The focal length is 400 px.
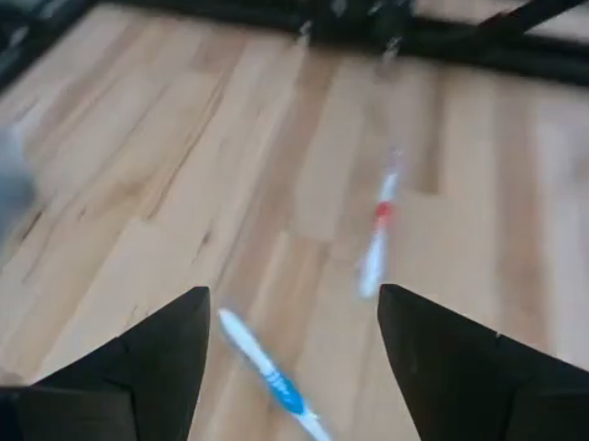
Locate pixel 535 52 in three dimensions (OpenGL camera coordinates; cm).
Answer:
(28.5, 20.1, -50.0)

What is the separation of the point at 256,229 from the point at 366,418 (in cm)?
16.9

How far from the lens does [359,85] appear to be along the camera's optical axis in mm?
473

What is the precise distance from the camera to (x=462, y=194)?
38.7 centimetres

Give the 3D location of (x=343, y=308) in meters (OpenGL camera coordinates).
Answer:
(0.037, -0.068, -0.313)

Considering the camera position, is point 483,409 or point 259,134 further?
point 259,134

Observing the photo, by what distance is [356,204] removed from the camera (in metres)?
0.372

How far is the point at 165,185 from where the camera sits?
0.370m

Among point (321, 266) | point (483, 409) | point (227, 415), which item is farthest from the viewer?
point (321, 266)

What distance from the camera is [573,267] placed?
349 millimetres

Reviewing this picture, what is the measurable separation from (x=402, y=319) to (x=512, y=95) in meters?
0.475

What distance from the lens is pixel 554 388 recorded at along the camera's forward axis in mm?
59

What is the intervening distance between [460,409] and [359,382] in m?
0.223

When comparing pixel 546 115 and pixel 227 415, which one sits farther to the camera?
pixel 546 115

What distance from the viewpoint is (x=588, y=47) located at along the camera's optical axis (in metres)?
0.506

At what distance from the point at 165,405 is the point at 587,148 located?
1.633 ft

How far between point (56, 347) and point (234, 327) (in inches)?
5.16

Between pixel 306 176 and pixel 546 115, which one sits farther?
pixel 546 115

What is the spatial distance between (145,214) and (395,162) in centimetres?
24.4

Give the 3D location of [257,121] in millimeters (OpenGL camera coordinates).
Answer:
(-40, 106, -429)

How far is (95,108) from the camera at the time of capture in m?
0.426

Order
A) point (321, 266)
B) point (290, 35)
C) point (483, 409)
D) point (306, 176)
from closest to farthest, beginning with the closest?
point (483, 409) → point (321, 266) → point (306, 176) → point (290, 35)

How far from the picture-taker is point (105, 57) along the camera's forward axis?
47.9cm
